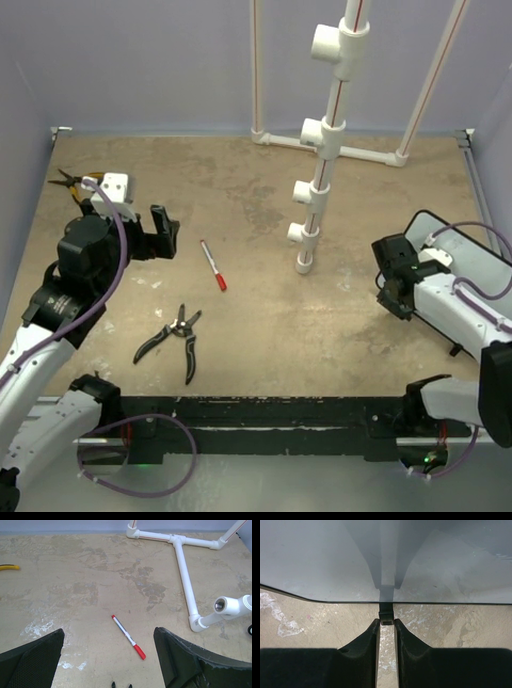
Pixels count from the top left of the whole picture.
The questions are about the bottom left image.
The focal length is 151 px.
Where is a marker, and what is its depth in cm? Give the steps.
Position in the image: (128, 637)
Edge pixels: (113, 615), (144, 658)
Size in the image = sqrt((144 - 113)^2 + (658 - 615)^2) = 53 px
Real size: about 14.1 cm
Depth = focal length * real size / size in the image = 151 * 14.1 / 53 = 40.2 cm
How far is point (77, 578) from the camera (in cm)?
46.2
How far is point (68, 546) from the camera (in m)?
0.514
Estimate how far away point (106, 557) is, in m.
0.519
